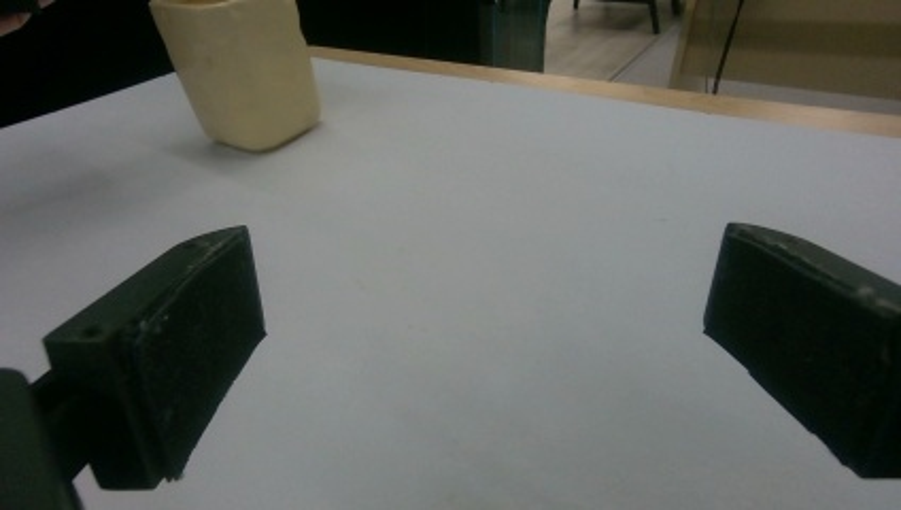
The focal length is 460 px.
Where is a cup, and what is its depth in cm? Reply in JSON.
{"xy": [239, 69], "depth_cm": 33.1}
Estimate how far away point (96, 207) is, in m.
0.332
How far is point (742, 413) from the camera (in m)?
0.170
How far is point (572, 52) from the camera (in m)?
2.865
